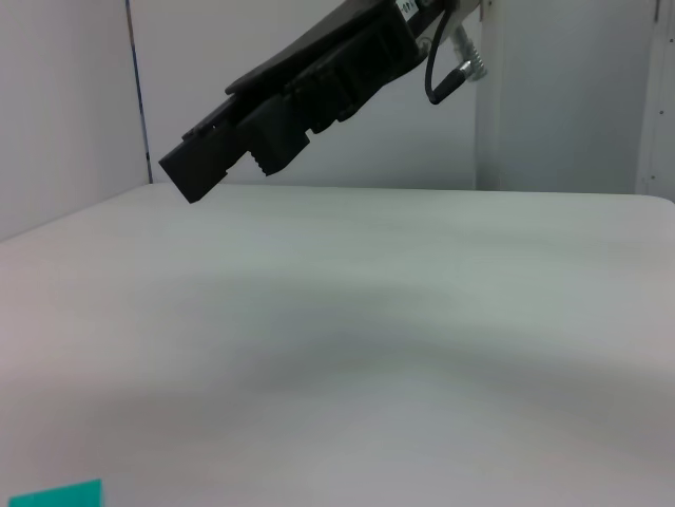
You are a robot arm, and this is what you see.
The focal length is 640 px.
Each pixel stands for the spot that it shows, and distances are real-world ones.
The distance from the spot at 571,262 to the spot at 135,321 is 30.7 centimetres.
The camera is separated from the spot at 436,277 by 45.5 centimetres.
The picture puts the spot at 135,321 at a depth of 40.5 centimetres.
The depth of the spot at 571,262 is 47.1 centimetres.
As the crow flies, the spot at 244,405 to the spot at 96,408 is 7.1 centimetres.
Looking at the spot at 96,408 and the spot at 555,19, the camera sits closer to the spot at 96,408.
